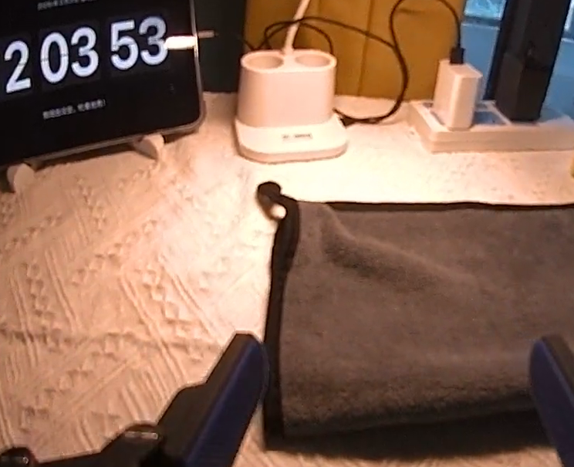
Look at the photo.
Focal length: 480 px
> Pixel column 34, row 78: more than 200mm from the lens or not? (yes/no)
Yes
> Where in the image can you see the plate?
Not in the image
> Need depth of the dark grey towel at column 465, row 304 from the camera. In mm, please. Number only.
272
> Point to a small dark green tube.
Not found
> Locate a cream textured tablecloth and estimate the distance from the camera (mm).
column 72, row 296, 290mm
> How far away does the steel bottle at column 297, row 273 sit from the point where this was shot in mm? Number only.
Can't see any steel bottle
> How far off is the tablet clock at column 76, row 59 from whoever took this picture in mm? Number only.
391
